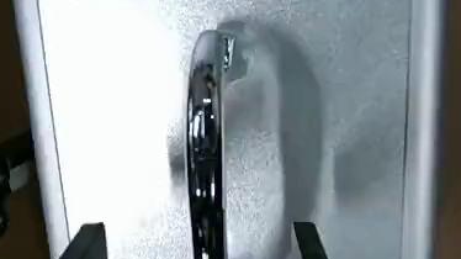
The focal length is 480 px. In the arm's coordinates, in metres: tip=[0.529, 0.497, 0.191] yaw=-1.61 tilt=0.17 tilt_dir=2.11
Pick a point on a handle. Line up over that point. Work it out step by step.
Handle: at (208, 130)
Spot straight below the gripper: (202, 238)
Offset right in the image ≈ 0.005 m
Offset up in the image ≈ 0.040 m
Image right, in the arm's axes = (cos(yaw), sin(yaw)) = (cos(-1.61), sin(-1.61)) = (-0.039, -0.999)
Image up, in the arm's axes = (-sin(yaw), cos(yaw)) = (0.999, -0.039)
Move = offset right · image right + offset up · image up = 0.005 · (-0.039, -0.999) + 0.040 · (0.999, -0.039) = (0.040, -0.007) m
New position = tip + move = (0.529, 0.497) + (0.040, -0.007) = (0.569, 0.490) m
Distance to move = √(0.040² + (-0.007)²) = 0.041 m
Already lined up (within 0.02 m)? 0.041 ≥ 0.02, so no
